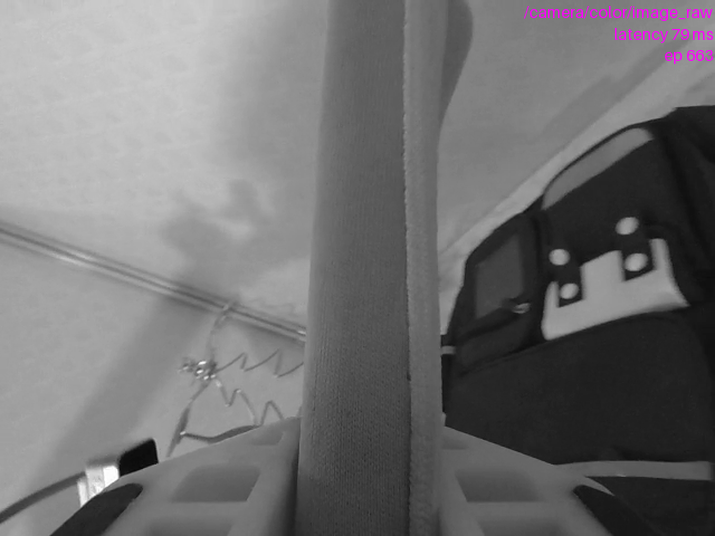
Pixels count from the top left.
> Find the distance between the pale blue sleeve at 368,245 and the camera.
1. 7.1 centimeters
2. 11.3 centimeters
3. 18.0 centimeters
1
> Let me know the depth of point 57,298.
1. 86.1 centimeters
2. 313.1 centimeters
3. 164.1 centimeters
1
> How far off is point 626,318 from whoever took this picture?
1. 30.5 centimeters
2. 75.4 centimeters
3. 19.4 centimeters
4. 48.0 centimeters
1
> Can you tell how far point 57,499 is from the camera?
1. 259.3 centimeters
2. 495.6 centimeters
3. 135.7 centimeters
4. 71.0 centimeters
4
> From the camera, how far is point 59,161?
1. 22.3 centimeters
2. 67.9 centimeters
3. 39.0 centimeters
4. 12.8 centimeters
2
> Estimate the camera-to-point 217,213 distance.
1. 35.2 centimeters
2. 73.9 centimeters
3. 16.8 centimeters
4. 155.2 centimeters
2
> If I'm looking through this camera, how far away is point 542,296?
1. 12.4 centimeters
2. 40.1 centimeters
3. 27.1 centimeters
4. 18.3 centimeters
2
